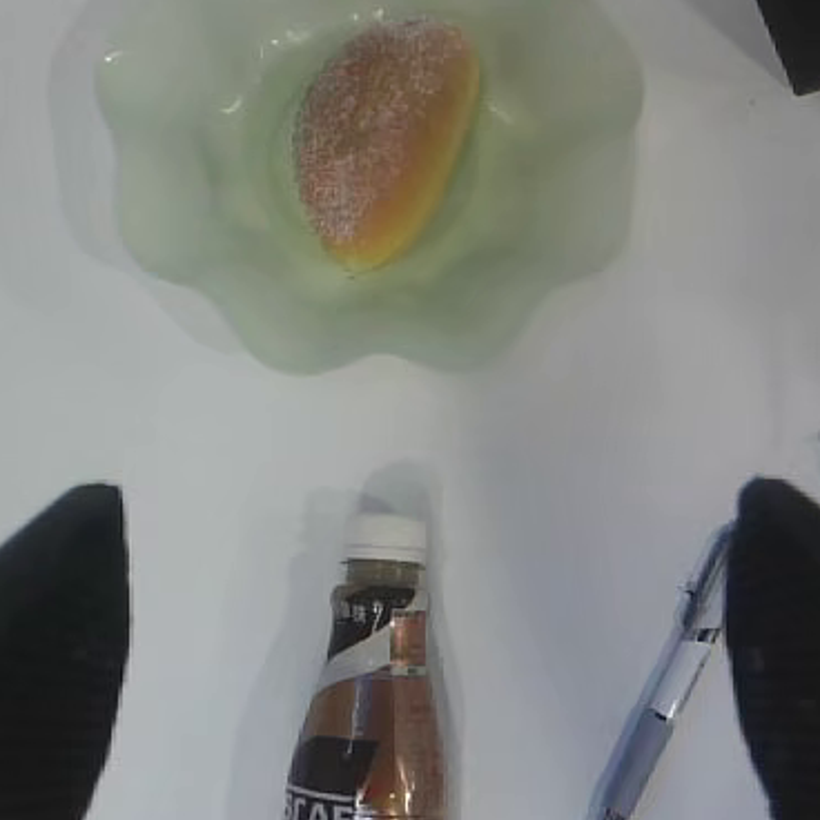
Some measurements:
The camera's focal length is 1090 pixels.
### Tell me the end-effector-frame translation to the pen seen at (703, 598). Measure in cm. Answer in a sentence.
The fingertips will meet the pen seen at (703, 598) after a gripper-frame move of 11.5 centimetres to the right, 21.1 centimetres down and 26.8 centimetres forward.

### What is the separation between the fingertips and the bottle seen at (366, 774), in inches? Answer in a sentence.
The separation between the fingertips and the bottle seen at (366, 774) measures 11.6 inches.

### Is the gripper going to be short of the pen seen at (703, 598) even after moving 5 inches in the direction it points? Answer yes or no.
yes

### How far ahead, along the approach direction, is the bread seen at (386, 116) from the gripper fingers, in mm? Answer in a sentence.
The gripper's remaining advance to be level with the bread seen at (386, 116) is 315 millimetres.

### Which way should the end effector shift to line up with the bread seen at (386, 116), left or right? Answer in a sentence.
With the gripper as reference, the bread seen at (386, 116) sits to the left.

